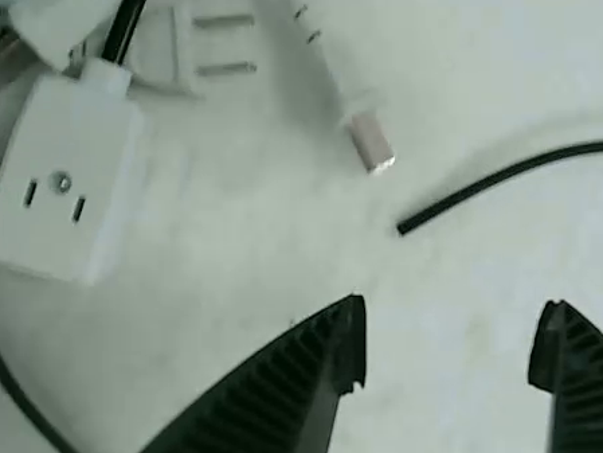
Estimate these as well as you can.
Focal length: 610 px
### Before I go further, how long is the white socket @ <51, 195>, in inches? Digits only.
2.3

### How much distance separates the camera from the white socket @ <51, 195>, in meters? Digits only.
0.159

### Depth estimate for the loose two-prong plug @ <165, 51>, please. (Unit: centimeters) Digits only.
17.5

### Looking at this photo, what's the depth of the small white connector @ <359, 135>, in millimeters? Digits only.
178

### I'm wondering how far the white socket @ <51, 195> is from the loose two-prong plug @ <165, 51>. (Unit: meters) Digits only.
0.051

